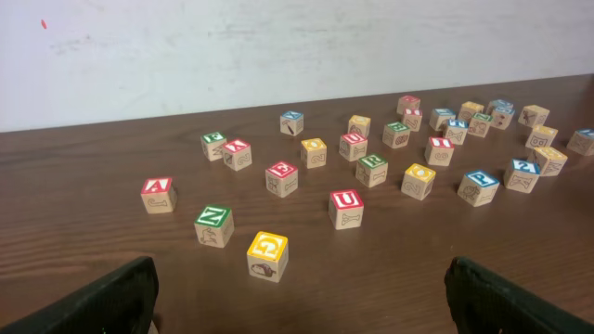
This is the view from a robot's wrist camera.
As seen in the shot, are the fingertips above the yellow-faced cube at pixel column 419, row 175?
No.
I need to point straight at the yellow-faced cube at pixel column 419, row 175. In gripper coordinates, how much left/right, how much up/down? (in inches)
Aligning the claw with the yellow-faced cube at pixel column 419, row 175 in the end effector's frame takes 5.8 in to the right and 3.9 in down.
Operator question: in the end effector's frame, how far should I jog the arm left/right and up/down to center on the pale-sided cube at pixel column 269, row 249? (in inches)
To center the pale-sided cube at pixel column 269, row 249 on the tool axis, the gripper moves 1.0 in to the left and 4.5 in down.
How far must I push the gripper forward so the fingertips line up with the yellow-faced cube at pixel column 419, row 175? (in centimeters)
Estimated 25.4 cm.
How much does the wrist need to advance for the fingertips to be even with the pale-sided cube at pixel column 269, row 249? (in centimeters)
Close to 14.1 cm.
